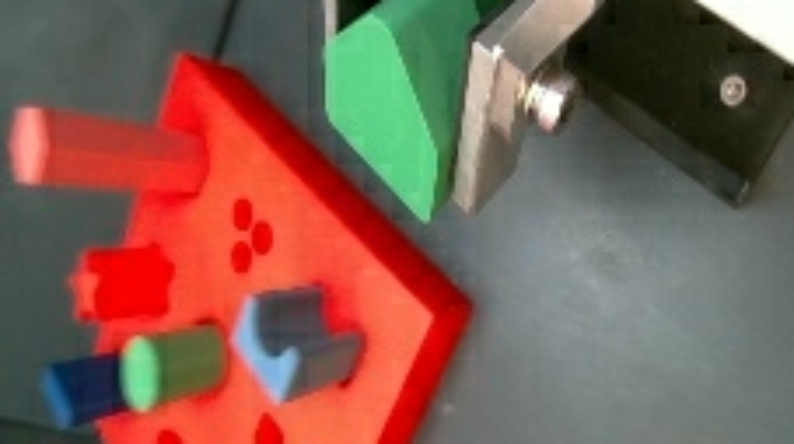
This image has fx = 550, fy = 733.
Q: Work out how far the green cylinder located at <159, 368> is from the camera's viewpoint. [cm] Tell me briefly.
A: Somewhere near 30.5 cm.
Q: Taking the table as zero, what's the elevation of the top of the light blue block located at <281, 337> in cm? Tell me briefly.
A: Its top is 10.0 cm up.
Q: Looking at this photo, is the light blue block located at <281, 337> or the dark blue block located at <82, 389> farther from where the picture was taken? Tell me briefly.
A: The dark blue block, it's more distant.
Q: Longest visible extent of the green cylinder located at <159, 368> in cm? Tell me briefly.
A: It's about 6.1 cm long.
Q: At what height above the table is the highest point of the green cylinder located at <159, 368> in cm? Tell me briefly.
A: It reaches 10.0 cm.
